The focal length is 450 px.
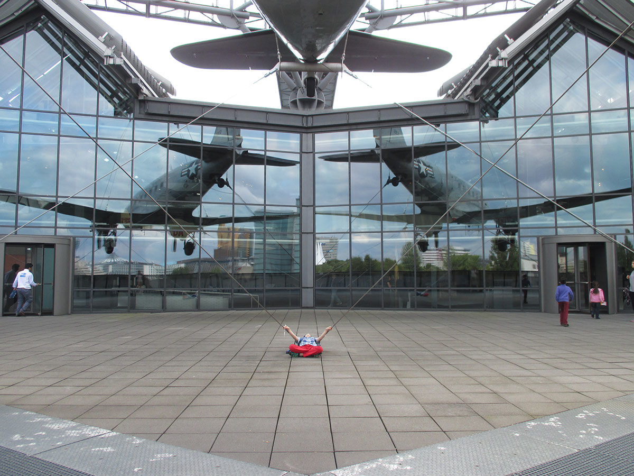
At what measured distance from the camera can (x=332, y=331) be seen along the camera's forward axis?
13023 millimetres

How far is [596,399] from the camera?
5.90 meters

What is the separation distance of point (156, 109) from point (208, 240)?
594 cm

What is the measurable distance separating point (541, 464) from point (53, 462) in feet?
13.9

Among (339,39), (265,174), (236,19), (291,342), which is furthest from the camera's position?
(236,19)

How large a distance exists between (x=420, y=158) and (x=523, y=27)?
6.29 metres

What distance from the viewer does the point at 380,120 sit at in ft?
65.9

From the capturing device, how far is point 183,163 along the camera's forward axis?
19359 mm

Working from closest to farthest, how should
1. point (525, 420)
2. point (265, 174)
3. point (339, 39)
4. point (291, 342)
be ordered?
point (525, 420) < point (291, 342) < point (339, 39) < point (265, 174)

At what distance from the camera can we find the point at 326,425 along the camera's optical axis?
4.95 meters

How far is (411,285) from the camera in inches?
764

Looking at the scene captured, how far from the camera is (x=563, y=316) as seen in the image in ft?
44.5

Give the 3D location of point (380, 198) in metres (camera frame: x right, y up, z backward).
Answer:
(2.83, 1.77, -19.94)

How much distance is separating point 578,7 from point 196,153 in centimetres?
1638

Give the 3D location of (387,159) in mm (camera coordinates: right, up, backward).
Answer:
(3160, 3515, -20125)

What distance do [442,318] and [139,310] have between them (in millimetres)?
12107

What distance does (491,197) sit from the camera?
1873cm

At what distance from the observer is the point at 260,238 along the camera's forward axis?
65.5ft

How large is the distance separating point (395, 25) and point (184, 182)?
16861 mm

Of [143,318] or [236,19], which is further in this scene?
[236,19]

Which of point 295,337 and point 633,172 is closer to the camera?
point 295,337

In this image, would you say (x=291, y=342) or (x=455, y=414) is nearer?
(x=455, y=414)

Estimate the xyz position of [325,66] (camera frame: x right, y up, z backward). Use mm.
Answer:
(232, 4860, -12734)
